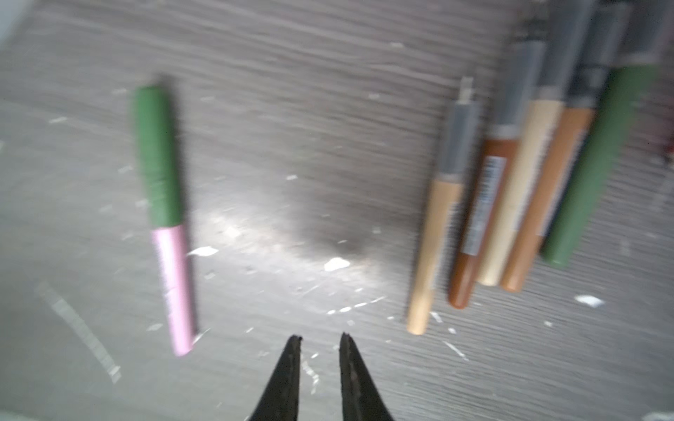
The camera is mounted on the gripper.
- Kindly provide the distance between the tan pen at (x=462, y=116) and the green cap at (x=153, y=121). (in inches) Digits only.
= 5.1
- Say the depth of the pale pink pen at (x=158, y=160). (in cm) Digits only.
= 10.5
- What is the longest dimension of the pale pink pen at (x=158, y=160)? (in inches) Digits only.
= 5.4
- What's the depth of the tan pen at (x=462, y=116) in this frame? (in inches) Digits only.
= 3.9
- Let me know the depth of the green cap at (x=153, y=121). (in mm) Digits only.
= 100
